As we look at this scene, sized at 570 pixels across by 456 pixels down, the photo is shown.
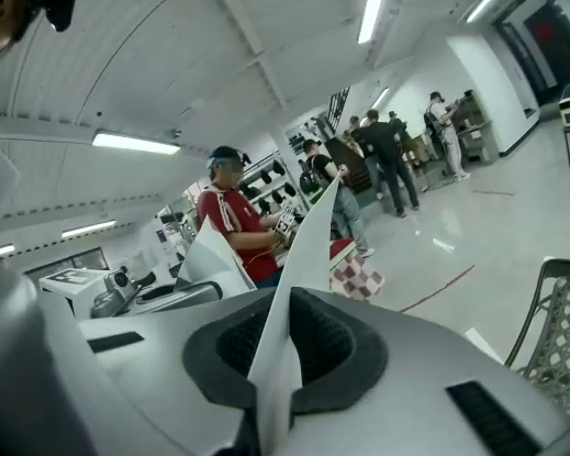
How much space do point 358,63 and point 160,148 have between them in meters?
3.910

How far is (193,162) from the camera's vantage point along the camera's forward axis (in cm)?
323.6

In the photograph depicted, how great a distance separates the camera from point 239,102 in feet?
7.263

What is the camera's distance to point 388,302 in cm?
124.4

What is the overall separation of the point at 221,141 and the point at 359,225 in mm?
3166

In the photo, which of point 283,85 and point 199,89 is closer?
point 199,89

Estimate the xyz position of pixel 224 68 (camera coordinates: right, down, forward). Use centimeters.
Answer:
(-76.3, -190.5, 141.3)

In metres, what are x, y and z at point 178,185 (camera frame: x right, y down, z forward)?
(-2.700, -1.017, 3.689)

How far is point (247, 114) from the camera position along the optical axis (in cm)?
267.1

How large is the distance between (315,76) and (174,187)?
4113mm

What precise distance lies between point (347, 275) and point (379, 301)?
0.655m

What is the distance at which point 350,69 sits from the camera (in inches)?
91.65

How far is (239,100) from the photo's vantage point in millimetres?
2165

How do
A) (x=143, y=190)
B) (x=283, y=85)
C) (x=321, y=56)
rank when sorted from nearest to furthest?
(x=321, y=56) → (x=283, y=85) → (x=143, y=190)

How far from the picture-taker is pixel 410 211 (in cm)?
238.3

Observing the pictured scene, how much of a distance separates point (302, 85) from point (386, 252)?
3.187 metres

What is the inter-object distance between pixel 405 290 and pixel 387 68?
4166 millimetres

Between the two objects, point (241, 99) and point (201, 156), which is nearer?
point (241, 99)

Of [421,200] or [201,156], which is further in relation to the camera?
[201,156]

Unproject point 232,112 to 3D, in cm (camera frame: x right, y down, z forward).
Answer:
(-93.3, -196.6, 238.6)

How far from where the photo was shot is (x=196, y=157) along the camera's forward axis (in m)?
2.890

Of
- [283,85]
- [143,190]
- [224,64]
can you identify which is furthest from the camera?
[143,190]

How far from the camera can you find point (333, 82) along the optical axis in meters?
2.505
